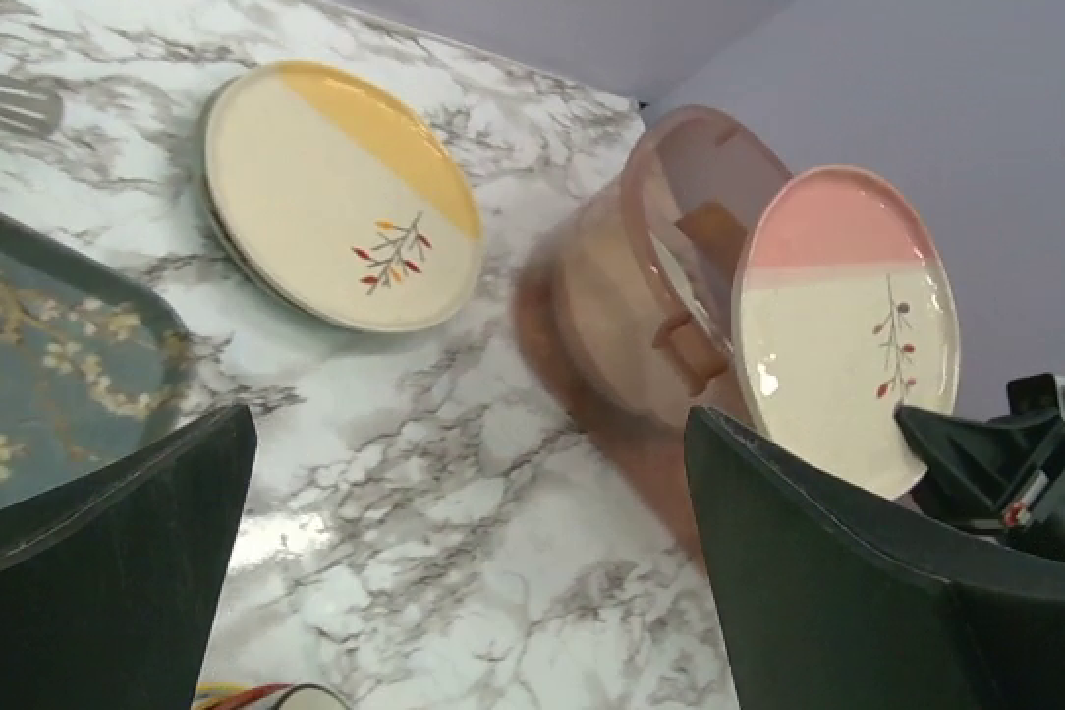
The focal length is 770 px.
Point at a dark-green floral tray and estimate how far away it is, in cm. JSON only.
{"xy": [26, 368], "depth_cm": 36.8}
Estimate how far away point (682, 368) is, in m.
0.502
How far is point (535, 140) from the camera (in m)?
0.762
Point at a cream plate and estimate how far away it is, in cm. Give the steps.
Position in the image: (340, 197)
Edge pixels: (241, 77), (440, 321)
Span in the image = sqrt((440 - 241)^2 + (321 - 77)^2) = 315 px
Actual span ≈ 20.5 cm
Depth = focal length * actual span / span in the image = 770 * 20.5 / 315 = 50.1 cm
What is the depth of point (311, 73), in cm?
53.9
